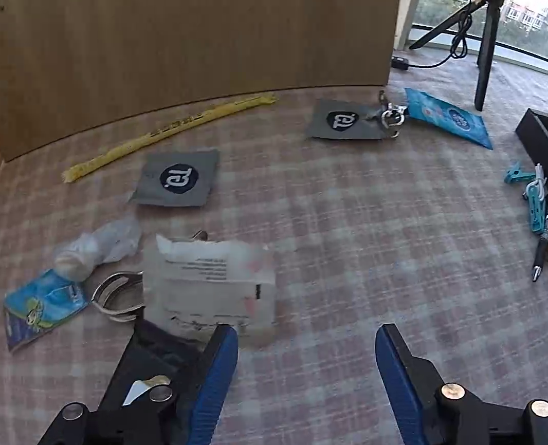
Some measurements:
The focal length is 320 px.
Q1. depth of point column 322, row 306
Tell me briefly.
A1. The camera is 22.5 centimetres from point column 322, row 306.

Q2. What distance separates point column 264, row 89 from point column 271, row 190? Tell me briefly.
A2. Around 14.6 centimetres, point to point.

Q3. Tell me how far into the scene point column 501, row 332 sits, measured from the camera. Tell me briefly.
A3. The depth is 20.3 centimetres.

Q4. How far away does point column 192, row 392 sit from the point where this was shot? Tell me briefly.
A4. 7.6 centimetres.

Q5. What's the z-distance of point column 144, row 224 from the camera? Tell me briefly.
A5. 26.6 centimetres from the camera.

